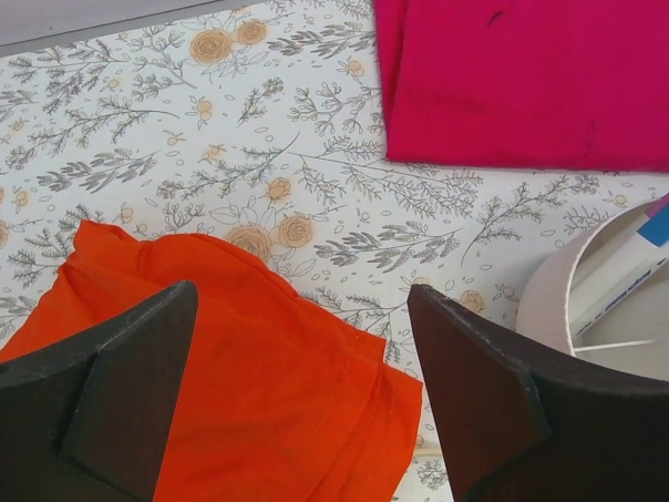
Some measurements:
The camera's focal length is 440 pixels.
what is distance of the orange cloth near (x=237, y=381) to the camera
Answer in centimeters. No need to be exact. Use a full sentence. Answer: Measured from the camera, the orange cloth near (x=237, y=381) is 27 centimeters away.
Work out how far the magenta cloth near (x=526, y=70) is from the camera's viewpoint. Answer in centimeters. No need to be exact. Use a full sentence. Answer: Seen from the camera, the magenta cloth near (x=526, y=70) lies at a depth of 35 centimeters.
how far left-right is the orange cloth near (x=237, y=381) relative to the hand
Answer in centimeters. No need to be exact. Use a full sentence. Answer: Measured sideways from the fingers, the position of the orange cloth near (x=237, y=381) is 4 centimeters left.
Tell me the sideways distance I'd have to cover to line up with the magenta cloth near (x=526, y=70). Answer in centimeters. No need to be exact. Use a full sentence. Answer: The left/right displacement of the magenta cloth near (x=526, y=70) relative to the tool tip is 18 centimeters right.
